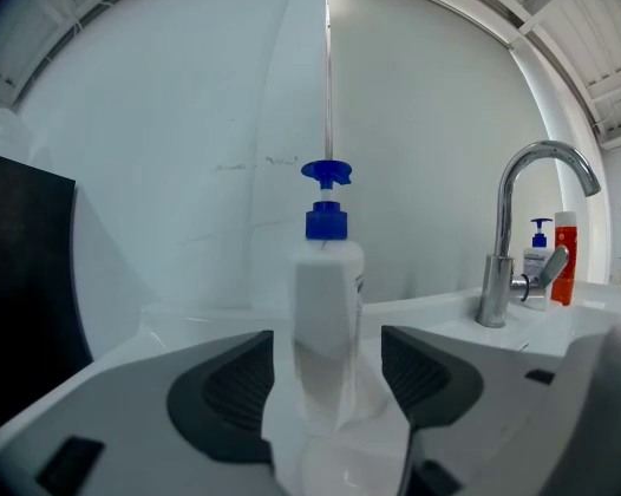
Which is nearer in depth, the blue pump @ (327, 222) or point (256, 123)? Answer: the blue pump @ (327, 222)
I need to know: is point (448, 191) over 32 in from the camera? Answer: nope
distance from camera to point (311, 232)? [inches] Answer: 4.5 in
